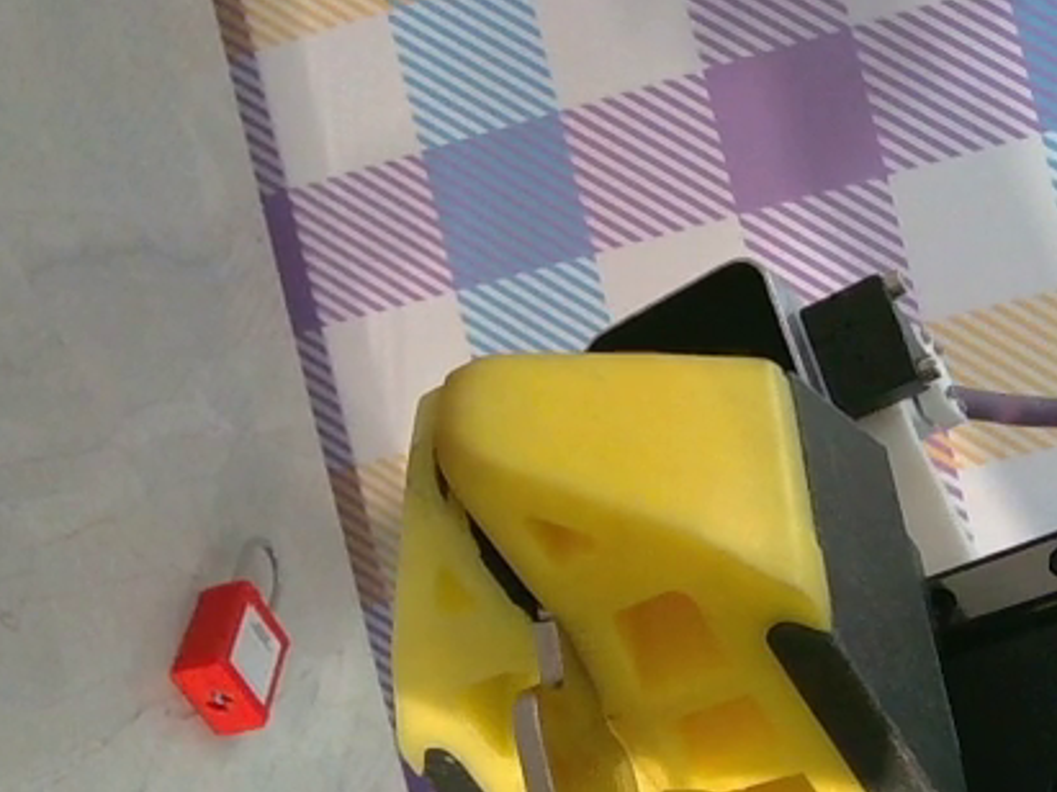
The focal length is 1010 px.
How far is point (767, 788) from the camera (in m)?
0.099
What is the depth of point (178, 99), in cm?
47.6
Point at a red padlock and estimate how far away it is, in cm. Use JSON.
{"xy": [235, 646], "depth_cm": 37.4}
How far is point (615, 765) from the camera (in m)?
0.096
